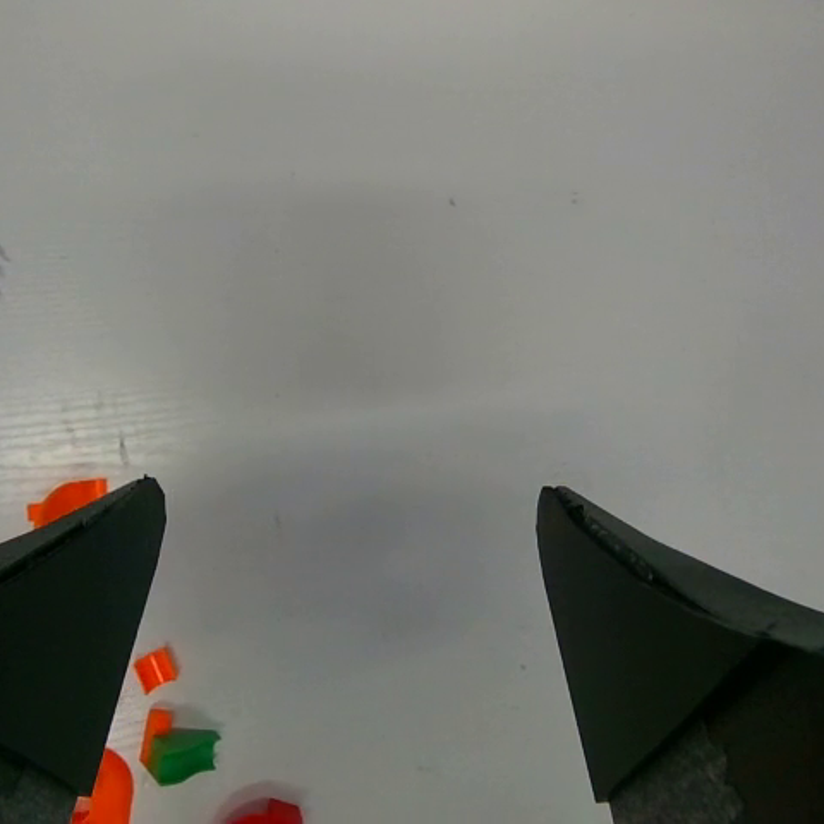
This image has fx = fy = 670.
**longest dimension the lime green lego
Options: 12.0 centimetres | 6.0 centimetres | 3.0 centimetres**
3.0 centimetres

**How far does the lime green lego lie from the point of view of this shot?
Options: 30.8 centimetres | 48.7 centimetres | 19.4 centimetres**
30.8 centimetres

